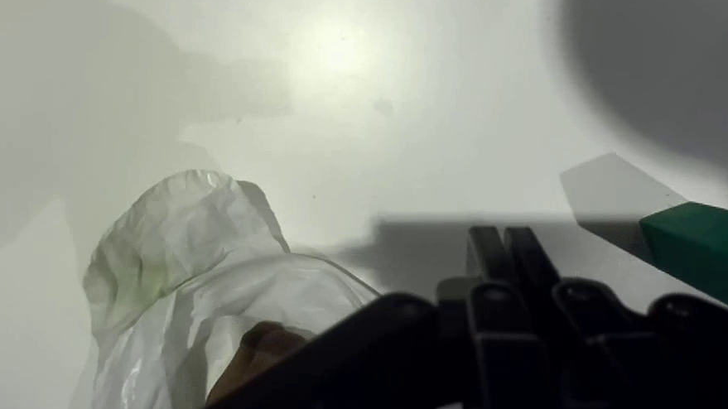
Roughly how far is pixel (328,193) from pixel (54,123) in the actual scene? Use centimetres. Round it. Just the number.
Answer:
18
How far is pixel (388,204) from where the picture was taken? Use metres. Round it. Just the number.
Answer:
0.38
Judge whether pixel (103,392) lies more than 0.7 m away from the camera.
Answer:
No
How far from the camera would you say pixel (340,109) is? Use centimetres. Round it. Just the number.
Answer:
38
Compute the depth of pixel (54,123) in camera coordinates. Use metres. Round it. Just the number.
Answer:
0.39
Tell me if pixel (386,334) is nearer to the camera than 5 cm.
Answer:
No
